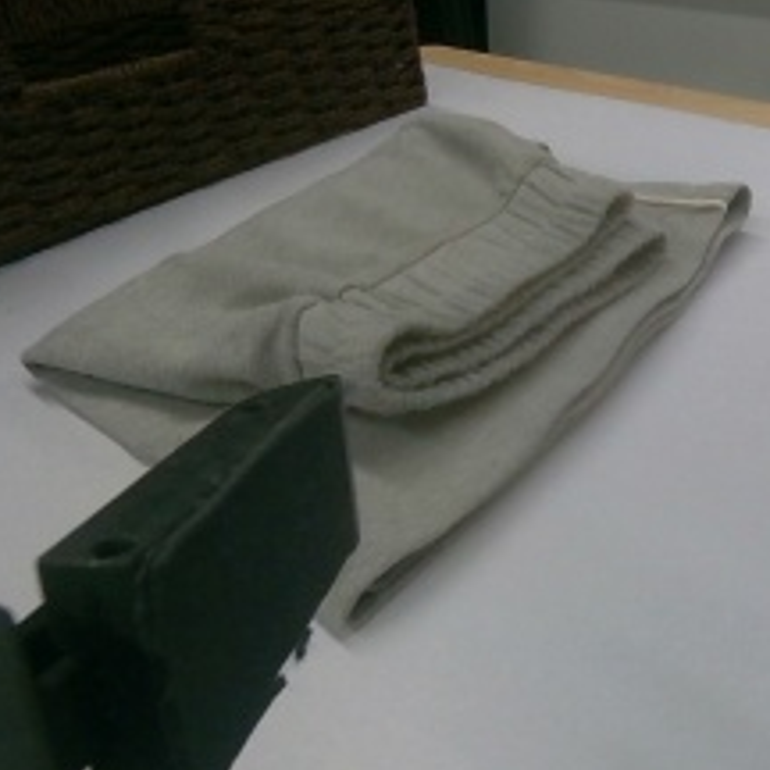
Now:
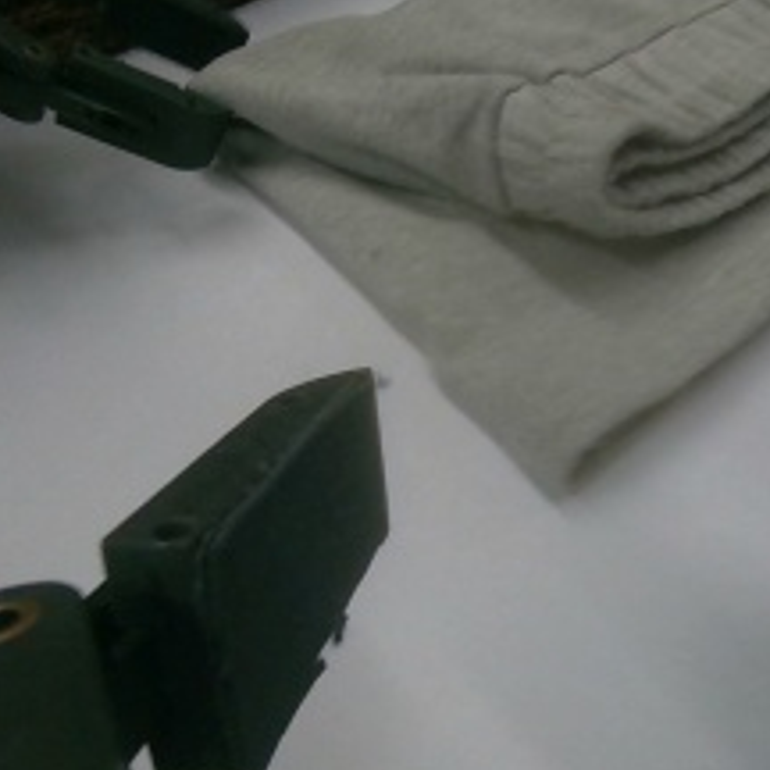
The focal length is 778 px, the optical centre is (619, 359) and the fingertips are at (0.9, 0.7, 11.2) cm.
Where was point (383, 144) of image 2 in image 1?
[201, 366]
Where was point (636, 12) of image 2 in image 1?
[417, 231]
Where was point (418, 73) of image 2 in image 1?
[233, 297]
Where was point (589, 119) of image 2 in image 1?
[366, 324]
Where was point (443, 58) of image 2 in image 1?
[259, 283]
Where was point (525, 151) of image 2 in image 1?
[318, 354]
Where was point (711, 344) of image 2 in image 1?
[472, 493]
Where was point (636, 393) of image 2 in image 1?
[408, 540]
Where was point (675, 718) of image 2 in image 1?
out of view
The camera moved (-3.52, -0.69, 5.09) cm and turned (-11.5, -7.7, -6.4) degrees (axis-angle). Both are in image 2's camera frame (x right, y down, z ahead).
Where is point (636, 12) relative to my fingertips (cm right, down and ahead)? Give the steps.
Same point in image 1: (417, 231)
Lens distortion: small
Corrected for the turn = (417, 231) rotated by (11.5, 7.7, 6.4) degrees = (542, 51)
Parallax in x = 542 − 636 = -94 px
Pixels from centre = 542 − 619 = -77 px
Depth = (focal length × move right − pixels from centre × move ahead) / parallax = (778 × (-3.52) − (-77) × 5.09) / (-94) = (-2738.56 − (-391.93)) / (-94) = -2346.63 / (-94) = 25.0 cm
Right of the camera = (x − centre x) × depth / focal length = (636 − 619) × 25.0 / 778 = 0.5 cm
Down from the camera = (y − centre y) × depth / focal length = (12 − 359) × 25.0 / 778 = -11.2 cm
Offset = (right, down, depth) − fingertips = (0.5, -11.2, 25.0) − (0.9, 0.7, 11.2) = (-0.4, -11.9, 13.8) cm
Would closing now pinch that exact spot? no
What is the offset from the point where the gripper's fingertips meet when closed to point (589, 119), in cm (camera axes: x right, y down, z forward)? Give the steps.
Same point in image 1: (366, 324)
Lens distortion: small
Corrected for the turn = (366, 324) rotated by (11.5, 7.7, 6.4) degrees = (485, 145)
Parallax in x = 485 − 589 = -104 px
Pixels from centre = 485 − 619 = -134 px
Depth = (focal length × move right − pixels from centre × move ahead) / parallax = (778 × (-3.52) − (-134) × 5.09) / (-104) = (-2738.56 − (-682.06)) / (-104) = -2056.5 / (-104) = 19.8 cm
Right of the camera = (x − centre x) × depth / focal length = (589 − 619) × 19.8 / 778 = -0.8 cm
Down from the camera = (y − centre y) × depth / focal length = (119 − 359) × 19.8 / 778 = -6.1 cm
Offset = (right, down, depth) − fingertips = (-0.8, -6.1, 19.8) − (0.9, 0.7, 11.2) = (-1.7, -6.8, 8.6) cm
Would closing now pinch that exact spot? no
